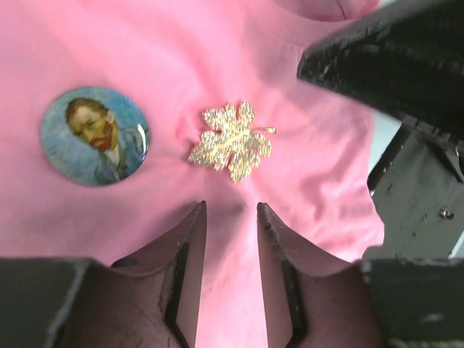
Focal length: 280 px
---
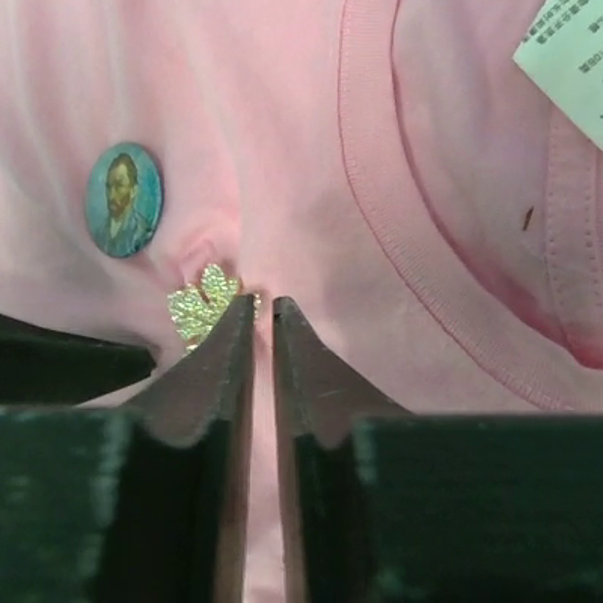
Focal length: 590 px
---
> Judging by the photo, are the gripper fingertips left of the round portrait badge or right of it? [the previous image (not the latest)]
right
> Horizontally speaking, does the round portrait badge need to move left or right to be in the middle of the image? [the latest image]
right
